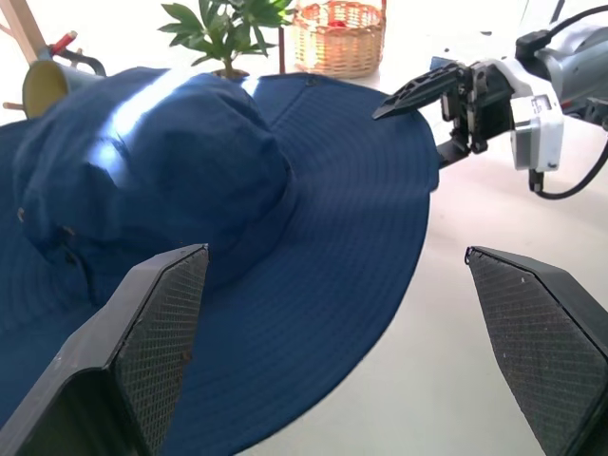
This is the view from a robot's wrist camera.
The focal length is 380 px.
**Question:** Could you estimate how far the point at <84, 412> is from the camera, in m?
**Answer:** 0.057 m

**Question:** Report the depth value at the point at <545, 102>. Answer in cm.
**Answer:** 23.1 cm

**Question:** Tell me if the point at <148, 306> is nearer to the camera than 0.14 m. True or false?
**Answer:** true

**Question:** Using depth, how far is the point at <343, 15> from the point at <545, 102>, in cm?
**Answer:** 72.0 cm

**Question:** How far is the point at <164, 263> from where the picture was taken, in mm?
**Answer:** 82 mm

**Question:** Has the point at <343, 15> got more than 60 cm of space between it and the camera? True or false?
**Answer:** true

